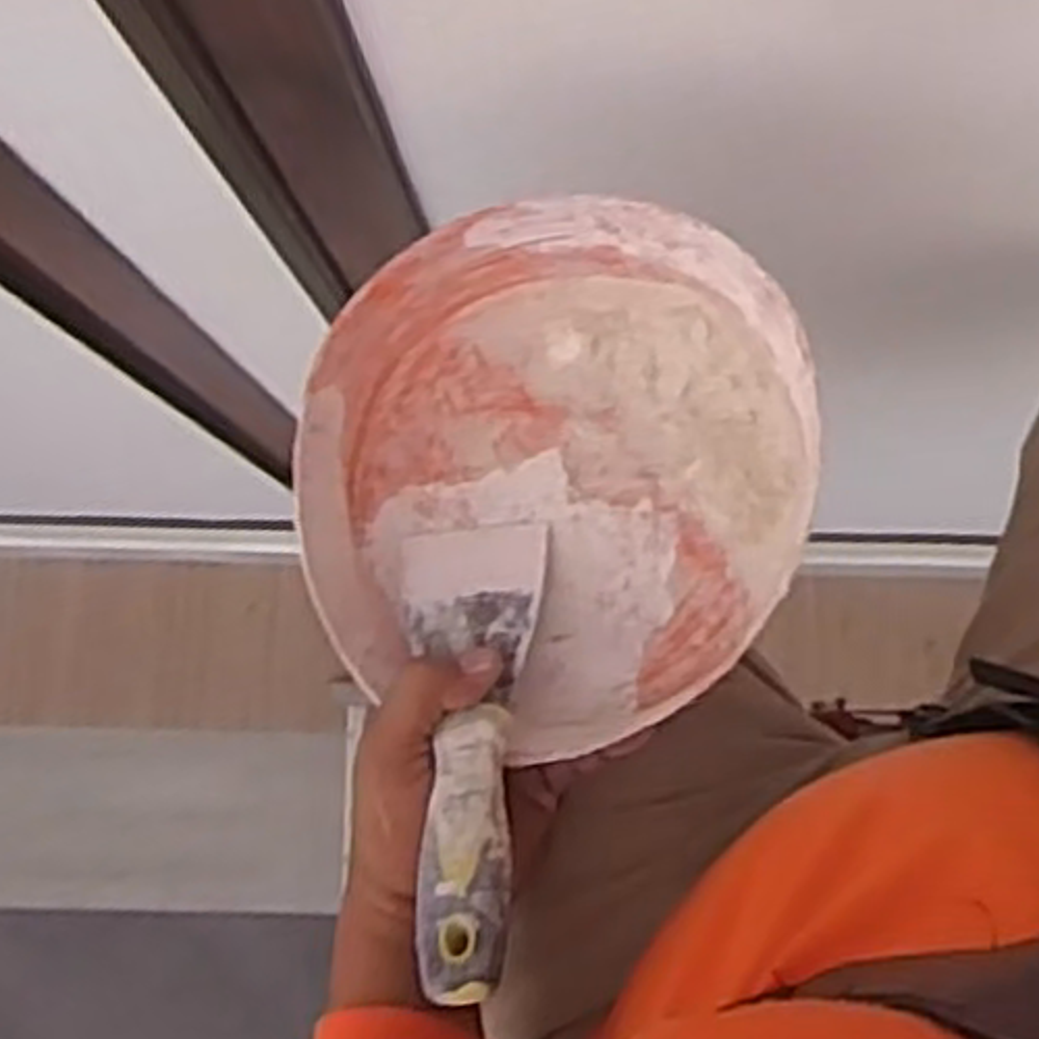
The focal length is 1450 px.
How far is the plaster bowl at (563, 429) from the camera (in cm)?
58.4
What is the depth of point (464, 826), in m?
0.532
